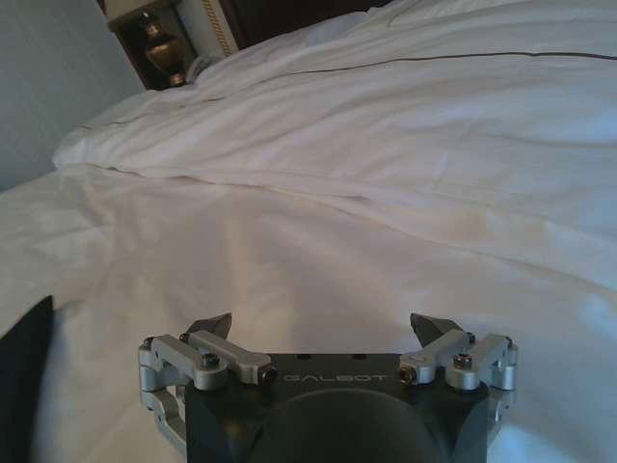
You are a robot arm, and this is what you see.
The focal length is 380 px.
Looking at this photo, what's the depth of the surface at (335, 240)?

31 centimetres.

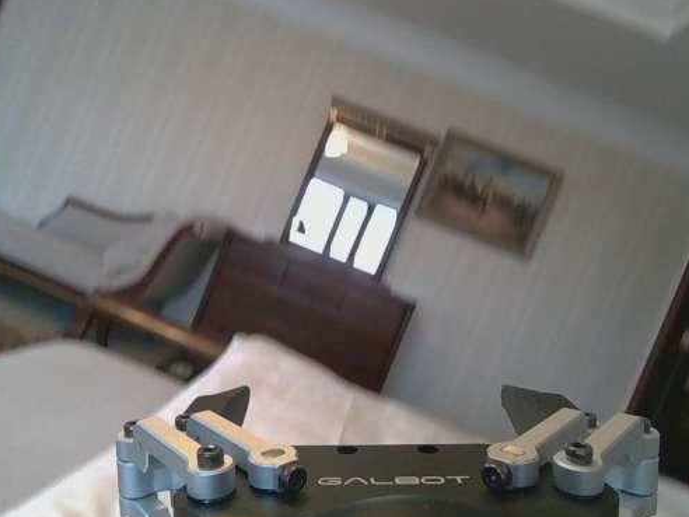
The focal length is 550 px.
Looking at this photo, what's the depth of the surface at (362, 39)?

361 centimetres.

